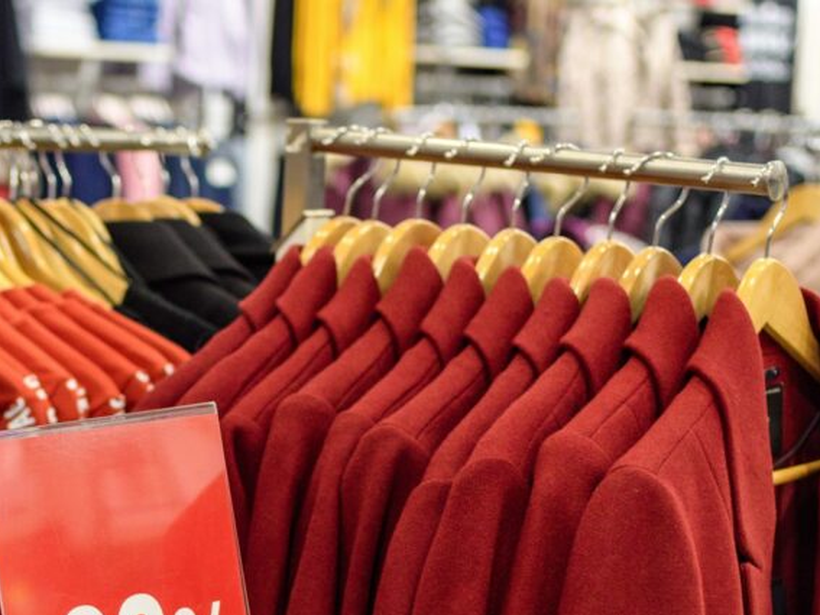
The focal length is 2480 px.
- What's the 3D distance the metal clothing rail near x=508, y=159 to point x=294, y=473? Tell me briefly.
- About 0.34 meters, straight-line.
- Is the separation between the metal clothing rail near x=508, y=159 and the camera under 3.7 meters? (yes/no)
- yes
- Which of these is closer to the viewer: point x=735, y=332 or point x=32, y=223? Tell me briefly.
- The closer one is point x=735, y=332.
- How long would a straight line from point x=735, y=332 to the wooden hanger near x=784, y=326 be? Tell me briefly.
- That's roughly 0.10 meters.
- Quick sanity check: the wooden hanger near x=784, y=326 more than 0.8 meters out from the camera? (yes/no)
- yes
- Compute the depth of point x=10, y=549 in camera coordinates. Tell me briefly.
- Approximately 1.55 meters.
